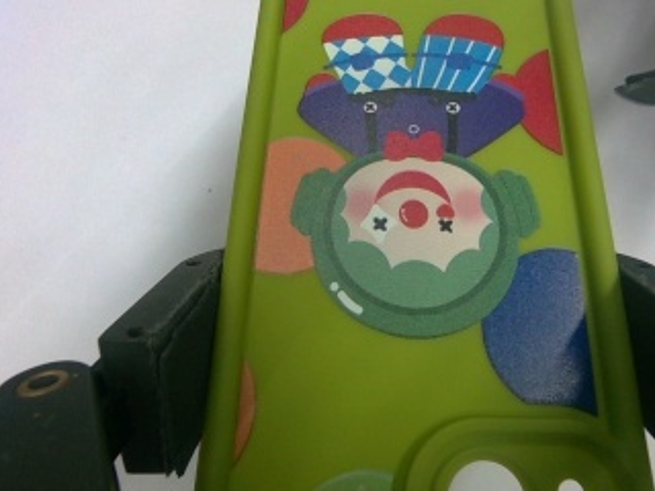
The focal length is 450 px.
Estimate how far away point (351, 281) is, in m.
0.076
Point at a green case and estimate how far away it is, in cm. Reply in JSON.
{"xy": [422, 363], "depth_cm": 7.2}
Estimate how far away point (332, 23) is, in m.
0.096
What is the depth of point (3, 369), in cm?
14.3
